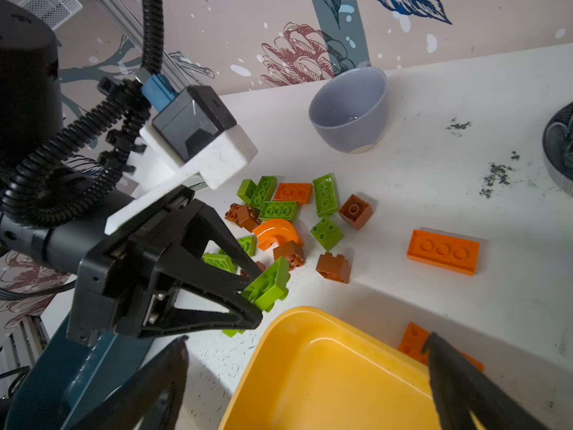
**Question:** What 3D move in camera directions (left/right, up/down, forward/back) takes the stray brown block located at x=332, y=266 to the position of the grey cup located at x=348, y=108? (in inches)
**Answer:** right 1.6; up 8.6; forward 4.8

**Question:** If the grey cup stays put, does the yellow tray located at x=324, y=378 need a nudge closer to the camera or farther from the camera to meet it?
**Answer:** farther

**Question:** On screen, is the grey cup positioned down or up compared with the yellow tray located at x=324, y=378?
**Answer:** up

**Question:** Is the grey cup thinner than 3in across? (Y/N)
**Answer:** N

